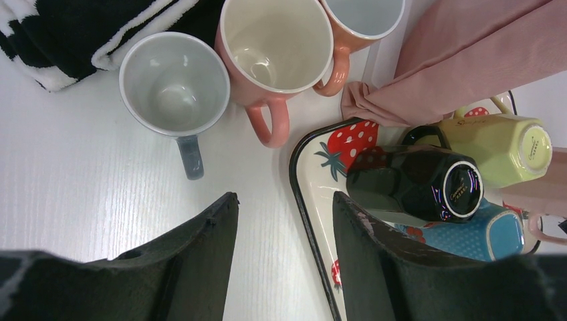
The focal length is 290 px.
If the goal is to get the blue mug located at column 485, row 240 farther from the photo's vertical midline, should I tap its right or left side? Left
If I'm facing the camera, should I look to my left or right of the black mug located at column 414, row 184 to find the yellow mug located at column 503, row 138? Left
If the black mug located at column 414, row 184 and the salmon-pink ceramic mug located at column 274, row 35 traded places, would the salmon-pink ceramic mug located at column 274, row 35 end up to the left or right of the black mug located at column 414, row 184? Right
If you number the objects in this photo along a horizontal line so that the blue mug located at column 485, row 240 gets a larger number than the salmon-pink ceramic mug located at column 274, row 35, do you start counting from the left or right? Left
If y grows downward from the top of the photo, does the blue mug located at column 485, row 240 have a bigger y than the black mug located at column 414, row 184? Yes
